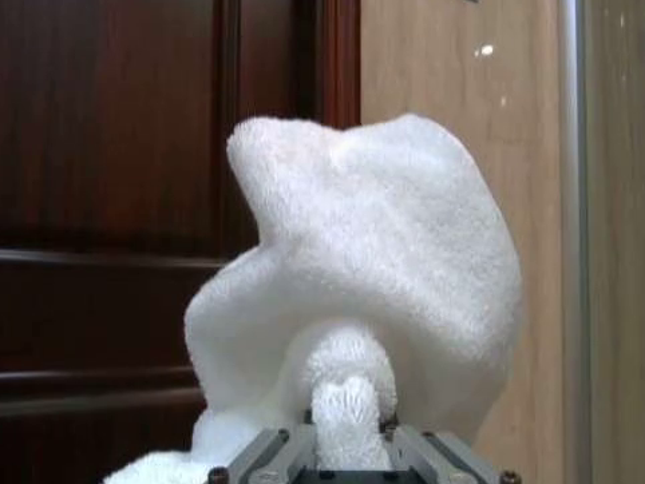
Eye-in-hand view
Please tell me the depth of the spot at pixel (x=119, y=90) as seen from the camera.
approximately 74.2 centimeters
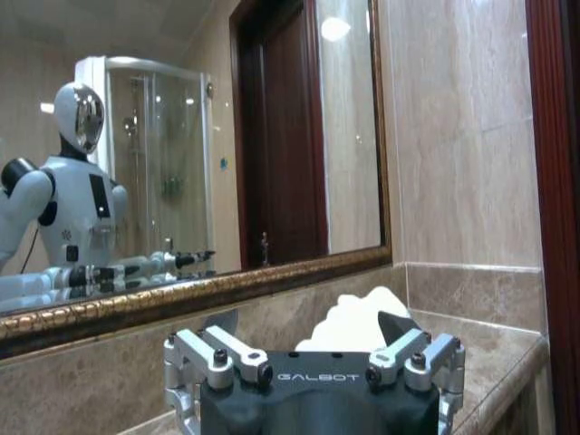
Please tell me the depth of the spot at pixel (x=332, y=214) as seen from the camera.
approximately 124.4 centimeters
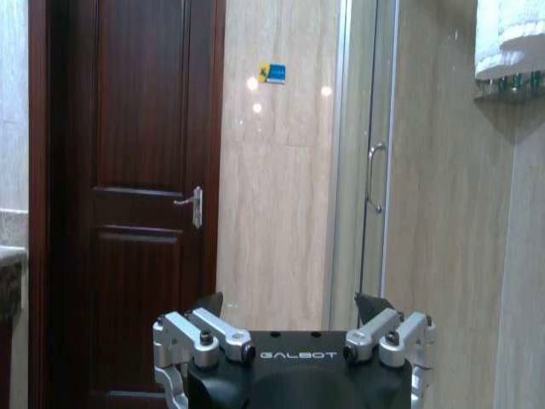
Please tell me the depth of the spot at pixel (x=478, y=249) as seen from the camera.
approximately 133.4 centimeters
